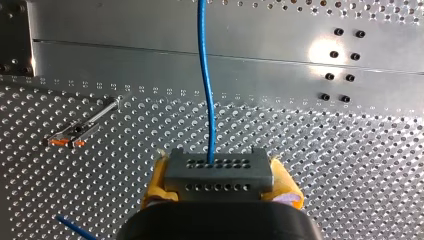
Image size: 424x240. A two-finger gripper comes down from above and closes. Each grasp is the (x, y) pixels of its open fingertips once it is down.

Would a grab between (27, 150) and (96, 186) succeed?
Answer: No

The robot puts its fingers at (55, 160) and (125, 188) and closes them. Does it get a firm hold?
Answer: No

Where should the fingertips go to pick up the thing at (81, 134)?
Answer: [[73, 114], [78, 152]]

